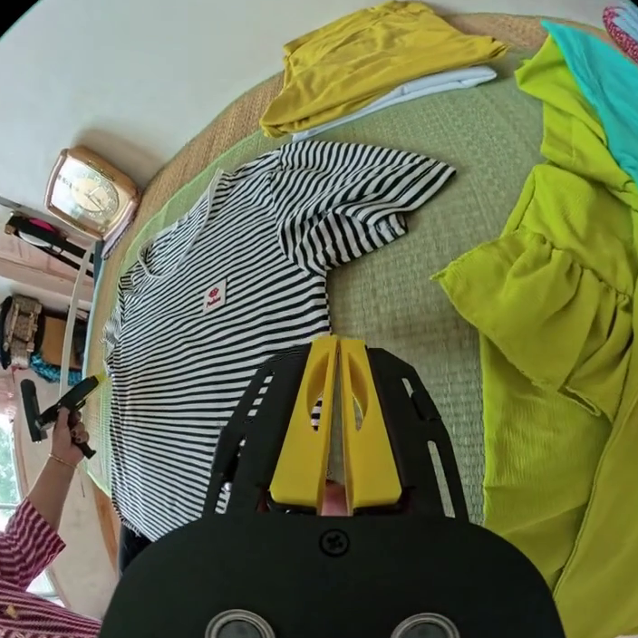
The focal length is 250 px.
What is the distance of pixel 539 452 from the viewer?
10.4 centimetres

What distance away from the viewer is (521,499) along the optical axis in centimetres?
9.9

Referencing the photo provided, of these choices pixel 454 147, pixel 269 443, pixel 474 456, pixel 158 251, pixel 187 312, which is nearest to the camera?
pixel 269 443

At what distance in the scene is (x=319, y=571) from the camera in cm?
3.4

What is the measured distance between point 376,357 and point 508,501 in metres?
0.134

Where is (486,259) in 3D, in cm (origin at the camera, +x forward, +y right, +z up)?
(13.6, 10.3, 4.0)

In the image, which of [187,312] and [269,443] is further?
[187,312]

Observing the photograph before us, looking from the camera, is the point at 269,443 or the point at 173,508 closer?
the point at 269,443

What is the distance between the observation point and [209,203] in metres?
0.354

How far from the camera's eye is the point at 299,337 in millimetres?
223

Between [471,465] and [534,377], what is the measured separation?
0.241 ft

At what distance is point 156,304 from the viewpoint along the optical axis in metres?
0.402

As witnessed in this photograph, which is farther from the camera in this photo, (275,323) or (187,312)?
(187,312)

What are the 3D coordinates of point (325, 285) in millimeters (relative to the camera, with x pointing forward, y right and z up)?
(221, 6, 30)

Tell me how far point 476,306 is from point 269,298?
0.187m

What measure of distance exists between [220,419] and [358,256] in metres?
0.217

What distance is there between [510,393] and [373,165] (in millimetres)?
225

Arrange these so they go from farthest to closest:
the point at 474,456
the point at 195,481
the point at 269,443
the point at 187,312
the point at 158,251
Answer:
the point at 158,251
the point at 187,312
the point at 195,481
the point at 474,456
the point at 269,443

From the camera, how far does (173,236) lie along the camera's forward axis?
0.432 meters

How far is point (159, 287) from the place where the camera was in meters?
0.410

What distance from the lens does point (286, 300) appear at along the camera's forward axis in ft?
0.789

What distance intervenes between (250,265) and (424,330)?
20.2 centimetres

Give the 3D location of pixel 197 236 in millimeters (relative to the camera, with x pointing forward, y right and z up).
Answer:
(367, -191, 131)
